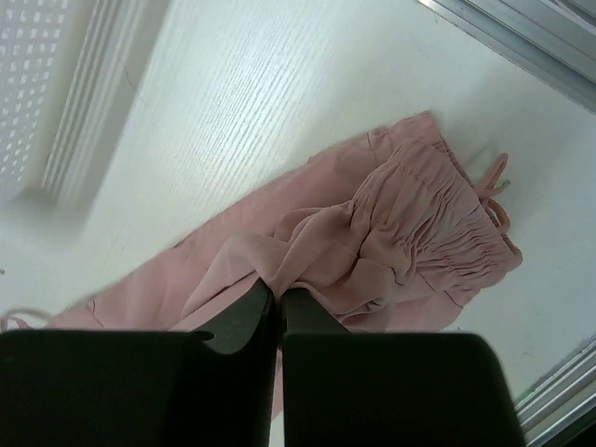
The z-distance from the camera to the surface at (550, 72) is 234 mm.
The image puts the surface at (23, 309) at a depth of 383 mm.
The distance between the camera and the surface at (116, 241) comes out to 333 mm.
